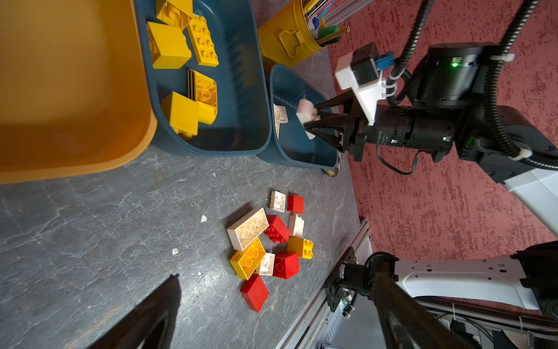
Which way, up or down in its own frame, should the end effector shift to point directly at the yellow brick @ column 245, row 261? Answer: down
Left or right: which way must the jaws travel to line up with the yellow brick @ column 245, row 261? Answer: left
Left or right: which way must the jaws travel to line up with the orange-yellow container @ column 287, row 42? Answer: right
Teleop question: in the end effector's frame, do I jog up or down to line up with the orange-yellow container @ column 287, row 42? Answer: up
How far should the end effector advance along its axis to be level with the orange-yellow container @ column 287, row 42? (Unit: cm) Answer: 34.9
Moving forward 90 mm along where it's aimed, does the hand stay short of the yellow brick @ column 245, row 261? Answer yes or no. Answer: yes
